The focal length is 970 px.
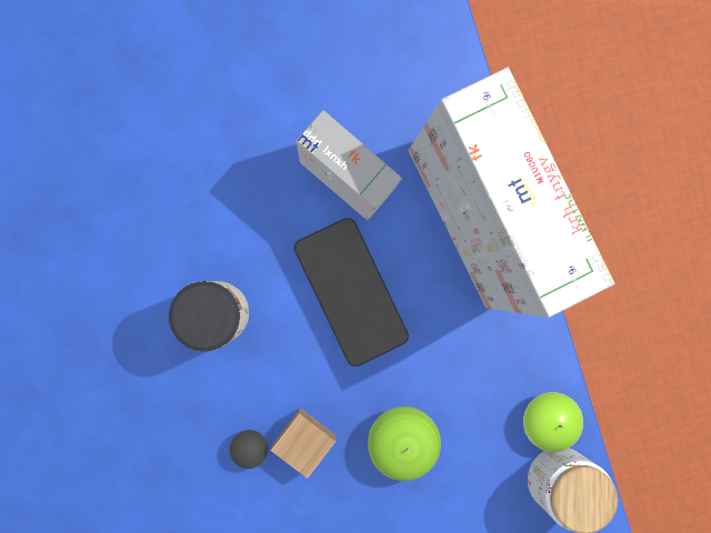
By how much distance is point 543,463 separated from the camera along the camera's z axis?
99.7 centimetres

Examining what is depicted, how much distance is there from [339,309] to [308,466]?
0.546ft

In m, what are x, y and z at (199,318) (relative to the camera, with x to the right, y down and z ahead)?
(-0.145, 0.048, 0.908)

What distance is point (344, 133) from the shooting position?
876 mm

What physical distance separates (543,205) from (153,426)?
1.644 ft

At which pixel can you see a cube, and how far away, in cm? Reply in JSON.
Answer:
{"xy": [303, 443], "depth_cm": 98.4}

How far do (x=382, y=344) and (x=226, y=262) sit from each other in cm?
18.7

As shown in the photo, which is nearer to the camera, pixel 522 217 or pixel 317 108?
pixel 522 217

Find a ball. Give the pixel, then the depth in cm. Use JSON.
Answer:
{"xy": [249, 449], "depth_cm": 99.0}

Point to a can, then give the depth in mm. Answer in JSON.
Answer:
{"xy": [208, 314], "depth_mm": 908}

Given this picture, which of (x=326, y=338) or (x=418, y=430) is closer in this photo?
(x=418, y=430)

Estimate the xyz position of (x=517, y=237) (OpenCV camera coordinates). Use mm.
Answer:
(125, -23, 748)

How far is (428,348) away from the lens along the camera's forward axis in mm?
1037

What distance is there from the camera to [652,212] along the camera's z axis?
65.24 inches

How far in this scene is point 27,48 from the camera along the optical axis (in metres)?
1.03

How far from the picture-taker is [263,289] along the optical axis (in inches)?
40.64

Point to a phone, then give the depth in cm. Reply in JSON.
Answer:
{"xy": [351, 292], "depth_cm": 102.7}

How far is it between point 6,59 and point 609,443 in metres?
1.14

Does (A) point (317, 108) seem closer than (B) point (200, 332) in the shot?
No

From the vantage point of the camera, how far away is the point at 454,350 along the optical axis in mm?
1038

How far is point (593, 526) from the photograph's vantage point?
0.93m
